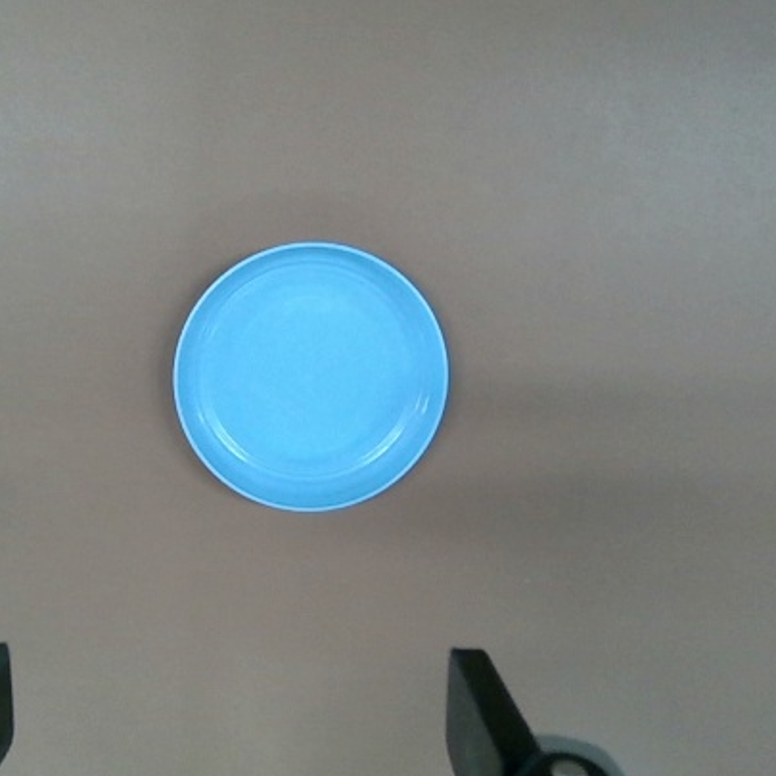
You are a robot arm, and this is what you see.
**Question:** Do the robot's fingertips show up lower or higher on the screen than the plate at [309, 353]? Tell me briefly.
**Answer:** In the image, the robot's fingertips appear lower than the plate at [309, 353].

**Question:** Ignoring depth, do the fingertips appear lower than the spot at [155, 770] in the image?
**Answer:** No.

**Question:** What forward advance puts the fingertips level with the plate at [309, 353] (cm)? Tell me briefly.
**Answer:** 38.7 cm.

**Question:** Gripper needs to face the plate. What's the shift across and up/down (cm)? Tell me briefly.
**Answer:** Adjust 3.1 cm to the right and 4.5 cm up.

